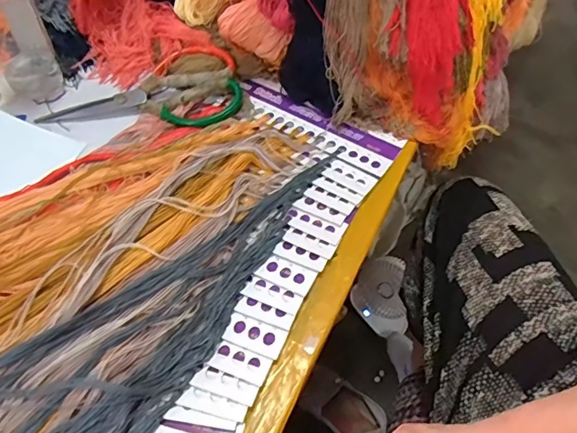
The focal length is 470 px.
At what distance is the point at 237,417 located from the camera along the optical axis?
352 millimetres

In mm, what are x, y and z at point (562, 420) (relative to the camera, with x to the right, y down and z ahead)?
(164, 122, 279)

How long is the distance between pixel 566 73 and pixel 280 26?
1.228 m

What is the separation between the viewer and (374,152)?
0.497 meters

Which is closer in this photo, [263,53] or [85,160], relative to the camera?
[85,160]

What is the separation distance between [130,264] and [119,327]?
55mm

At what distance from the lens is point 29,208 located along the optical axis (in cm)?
43.8

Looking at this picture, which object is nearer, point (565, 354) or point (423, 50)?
point (565, 354)

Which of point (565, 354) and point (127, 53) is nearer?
point (565, 354)

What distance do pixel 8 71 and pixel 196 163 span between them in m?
0.247

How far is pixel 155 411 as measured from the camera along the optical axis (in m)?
0.353

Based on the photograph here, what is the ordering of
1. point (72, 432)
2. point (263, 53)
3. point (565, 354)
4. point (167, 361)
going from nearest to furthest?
point (72, 432) < point (167, 361) < point (565, 354) < point (263, 53)

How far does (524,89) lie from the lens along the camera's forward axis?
4.613 ft

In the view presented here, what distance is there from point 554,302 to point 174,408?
1.164 feet

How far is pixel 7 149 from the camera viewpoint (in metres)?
0.483

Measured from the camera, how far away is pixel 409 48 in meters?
0.467

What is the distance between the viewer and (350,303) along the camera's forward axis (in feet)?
3.254

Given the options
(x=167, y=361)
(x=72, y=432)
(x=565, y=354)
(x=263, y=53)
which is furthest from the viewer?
(x=263, y=53)

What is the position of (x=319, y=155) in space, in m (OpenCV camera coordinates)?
(0.033, -0.065, 0.493)

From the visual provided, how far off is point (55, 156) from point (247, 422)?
333 millimetres

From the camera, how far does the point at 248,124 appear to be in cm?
51.1

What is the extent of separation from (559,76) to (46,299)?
1.489 m

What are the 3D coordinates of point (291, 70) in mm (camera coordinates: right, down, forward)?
(4, -163, 521)
